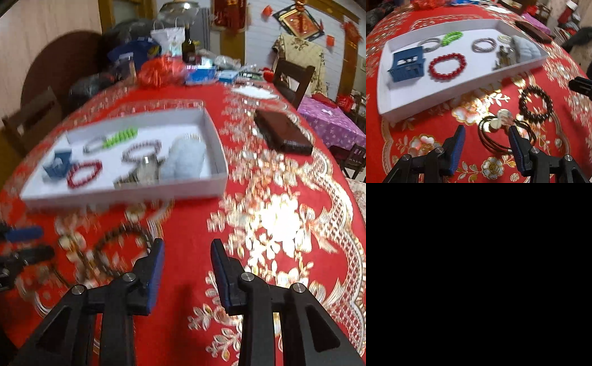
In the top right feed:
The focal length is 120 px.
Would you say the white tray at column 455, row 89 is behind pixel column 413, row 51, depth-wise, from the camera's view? no
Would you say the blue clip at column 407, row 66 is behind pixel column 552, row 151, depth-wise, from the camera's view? yes
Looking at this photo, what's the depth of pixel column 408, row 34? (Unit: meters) 0.220 m
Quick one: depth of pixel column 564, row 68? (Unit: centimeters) 28.1 cm
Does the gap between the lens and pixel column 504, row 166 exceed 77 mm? yes
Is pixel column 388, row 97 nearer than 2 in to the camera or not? no
